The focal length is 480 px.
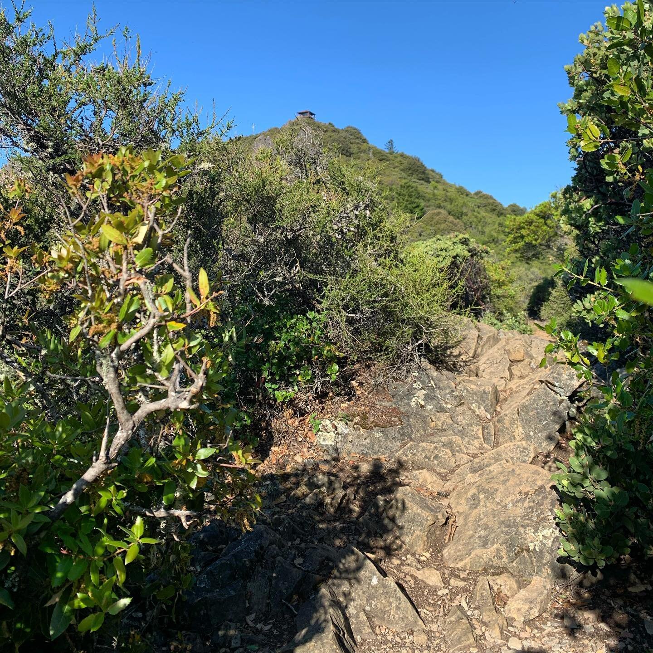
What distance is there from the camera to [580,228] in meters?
8.69

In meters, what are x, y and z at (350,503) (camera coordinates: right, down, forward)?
(0.26, 1.94, 5.25)

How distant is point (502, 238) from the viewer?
3478 cm

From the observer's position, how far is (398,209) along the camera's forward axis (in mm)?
9422

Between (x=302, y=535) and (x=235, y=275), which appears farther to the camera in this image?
(x=235, y=275)

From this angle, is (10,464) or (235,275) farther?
(235,275)

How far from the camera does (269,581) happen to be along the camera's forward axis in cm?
369

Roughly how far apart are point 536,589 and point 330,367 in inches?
158

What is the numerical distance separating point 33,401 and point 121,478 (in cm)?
268

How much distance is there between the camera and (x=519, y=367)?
26.5 feet

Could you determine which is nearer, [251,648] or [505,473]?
[251,648]

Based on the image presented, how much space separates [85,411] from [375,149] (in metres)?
46.9

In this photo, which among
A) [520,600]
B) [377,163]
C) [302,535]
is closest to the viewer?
[520,600]

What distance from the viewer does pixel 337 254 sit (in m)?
8.12

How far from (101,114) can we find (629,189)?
5163 mm

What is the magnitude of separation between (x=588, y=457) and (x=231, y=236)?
5590mm

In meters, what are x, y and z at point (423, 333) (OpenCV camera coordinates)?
(1.56, 0.11, 7.70)

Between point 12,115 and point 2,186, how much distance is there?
857mm

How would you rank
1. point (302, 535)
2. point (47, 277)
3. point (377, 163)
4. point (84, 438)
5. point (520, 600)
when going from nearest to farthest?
point (47, 277) < point (84, 438) < point (520, 600) < point (302, 535) < point (377, 163)

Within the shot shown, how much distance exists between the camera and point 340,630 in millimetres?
3262

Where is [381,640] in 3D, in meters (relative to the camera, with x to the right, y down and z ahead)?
(0.40, 2.28, 3.47)

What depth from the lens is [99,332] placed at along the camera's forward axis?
1781mm

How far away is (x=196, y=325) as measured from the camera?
268 cm
